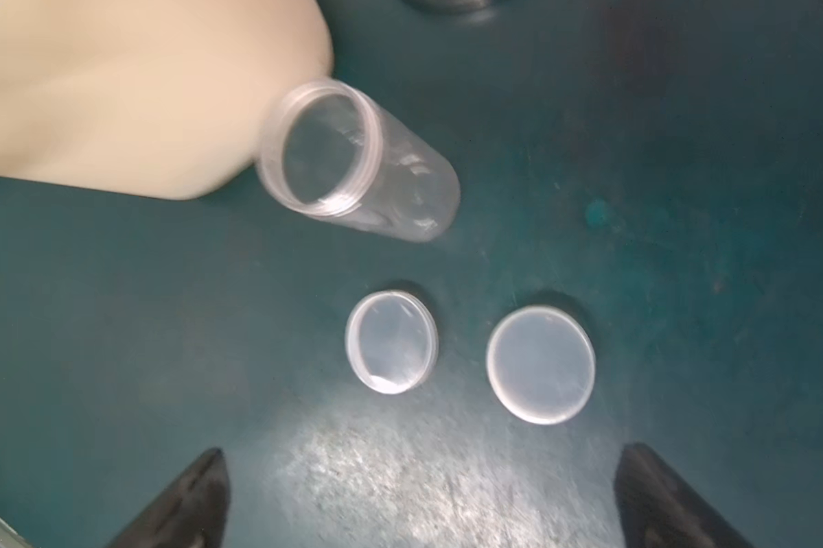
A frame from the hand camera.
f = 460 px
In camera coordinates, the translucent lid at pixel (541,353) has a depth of 249 mm.
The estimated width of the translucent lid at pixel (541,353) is 56 mm.
